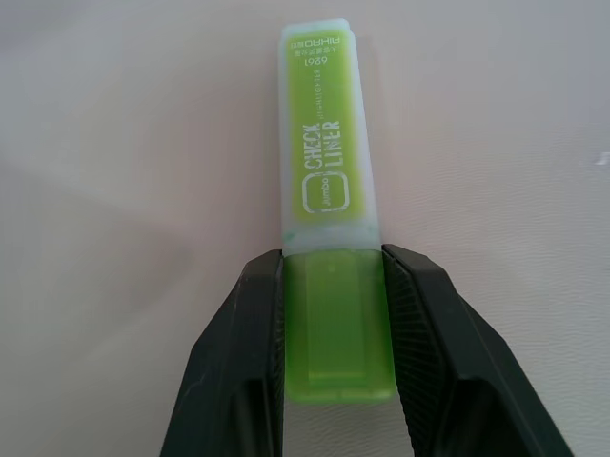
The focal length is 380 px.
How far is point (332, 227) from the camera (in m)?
0.090
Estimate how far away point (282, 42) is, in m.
0.113
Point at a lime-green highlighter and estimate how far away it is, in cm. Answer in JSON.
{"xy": [337, 324], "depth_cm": 8.2}
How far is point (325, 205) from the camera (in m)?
0.092
